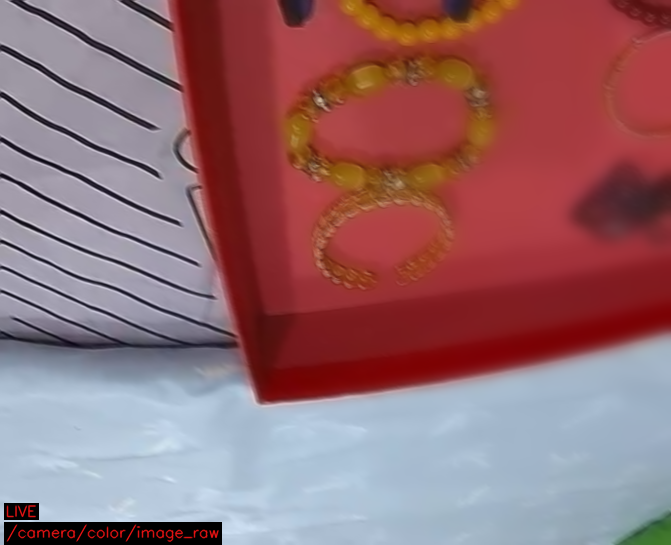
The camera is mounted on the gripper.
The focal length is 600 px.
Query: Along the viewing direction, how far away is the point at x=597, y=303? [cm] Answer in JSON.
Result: {"estimate_cm": 28.7}
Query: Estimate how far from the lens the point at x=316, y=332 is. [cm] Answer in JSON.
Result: {"estimate_cm": 28.3}
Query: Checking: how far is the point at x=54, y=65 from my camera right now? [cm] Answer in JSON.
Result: {"estimate_cm": 17.5}
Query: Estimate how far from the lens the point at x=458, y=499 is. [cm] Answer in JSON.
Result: {"estimate_cm": 45.7}
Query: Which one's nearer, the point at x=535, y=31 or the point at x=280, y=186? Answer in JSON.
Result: {"estimate": "point at x=535, y=31"}
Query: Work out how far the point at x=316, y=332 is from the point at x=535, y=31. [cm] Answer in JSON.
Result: {"estimate_cm": 16.5}
